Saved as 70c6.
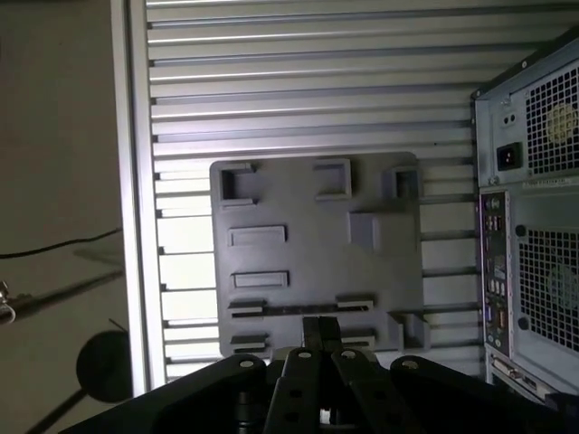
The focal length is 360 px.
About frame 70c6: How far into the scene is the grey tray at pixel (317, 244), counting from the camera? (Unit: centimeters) roughly 37.1 centimeters
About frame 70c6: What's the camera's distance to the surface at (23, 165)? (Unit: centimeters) roughly 117.5 centimeters
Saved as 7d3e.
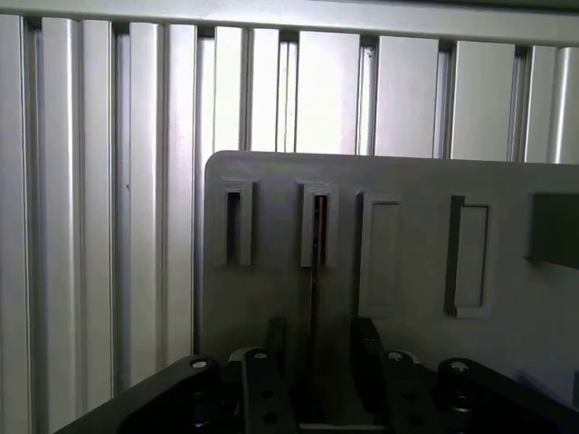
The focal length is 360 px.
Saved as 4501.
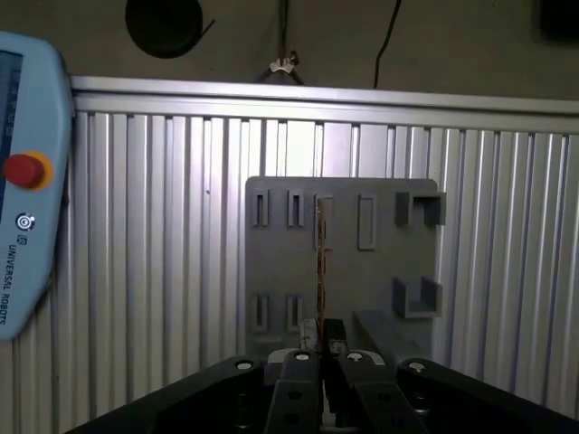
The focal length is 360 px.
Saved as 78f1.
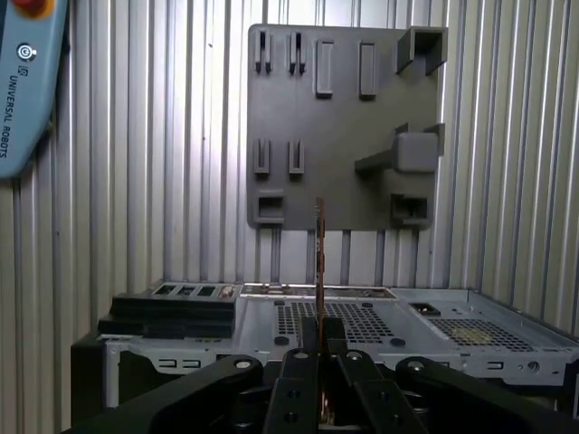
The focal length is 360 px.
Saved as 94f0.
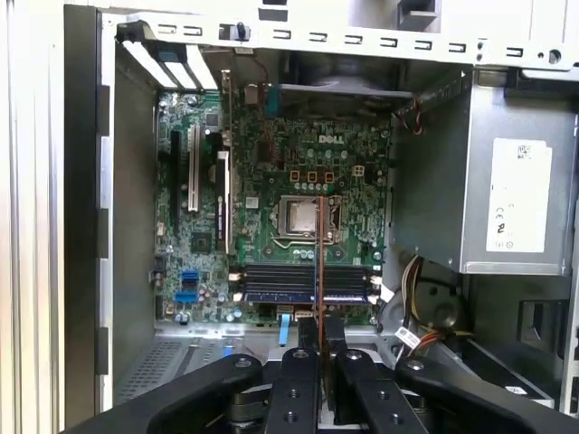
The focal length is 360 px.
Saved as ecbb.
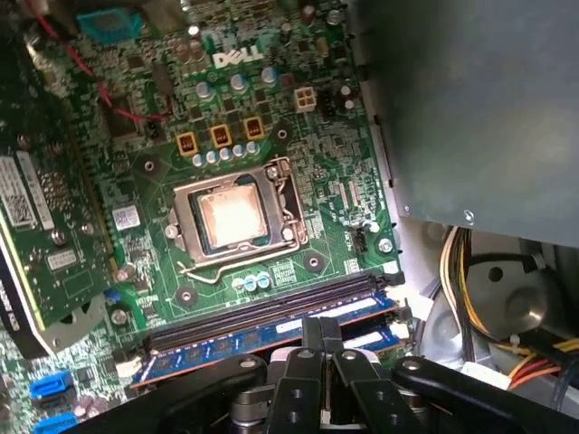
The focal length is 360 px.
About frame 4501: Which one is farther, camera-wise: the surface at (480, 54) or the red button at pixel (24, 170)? the surface at (480, 54)
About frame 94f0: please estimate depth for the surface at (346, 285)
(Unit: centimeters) roughly 38.2 centimeters
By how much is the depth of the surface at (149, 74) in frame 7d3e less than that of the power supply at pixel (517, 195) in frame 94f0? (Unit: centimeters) 7.9 centimeters
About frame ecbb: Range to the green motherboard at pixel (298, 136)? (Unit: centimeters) roughly 20.0 centimeters
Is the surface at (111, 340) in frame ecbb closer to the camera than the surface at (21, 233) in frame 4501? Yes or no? yes
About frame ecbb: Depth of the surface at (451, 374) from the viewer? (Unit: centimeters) roughly 10.1 centimeters
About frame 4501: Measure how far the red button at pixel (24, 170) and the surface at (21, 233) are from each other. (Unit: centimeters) roughly 6.4 centimeters
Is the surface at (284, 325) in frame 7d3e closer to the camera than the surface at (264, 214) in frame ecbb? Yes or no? yes
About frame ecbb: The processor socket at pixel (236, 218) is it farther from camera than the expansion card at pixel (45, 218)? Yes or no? yes
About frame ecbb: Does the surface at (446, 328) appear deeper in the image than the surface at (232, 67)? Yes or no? yes
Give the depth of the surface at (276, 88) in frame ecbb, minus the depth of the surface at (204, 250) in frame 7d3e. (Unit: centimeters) 2.9 centimeters
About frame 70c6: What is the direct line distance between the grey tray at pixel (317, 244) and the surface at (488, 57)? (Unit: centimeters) roughly 26.9 centimeters
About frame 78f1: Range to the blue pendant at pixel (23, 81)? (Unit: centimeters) roughly 33.8 centimeters
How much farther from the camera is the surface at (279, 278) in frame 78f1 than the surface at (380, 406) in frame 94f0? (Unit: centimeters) 31.6 centimeters
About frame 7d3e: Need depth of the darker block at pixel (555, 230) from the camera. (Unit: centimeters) roughly 16.0 centimeters
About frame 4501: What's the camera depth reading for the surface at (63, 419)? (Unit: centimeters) roughly 38.5 centimeters
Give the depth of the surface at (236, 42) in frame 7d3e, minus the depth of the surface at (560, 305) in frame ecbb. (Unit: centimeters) -6.5 centimeters
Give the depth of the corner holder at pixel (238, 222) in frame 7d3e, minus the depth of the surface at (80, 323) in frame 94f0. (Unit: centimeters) -7.3 centimeters
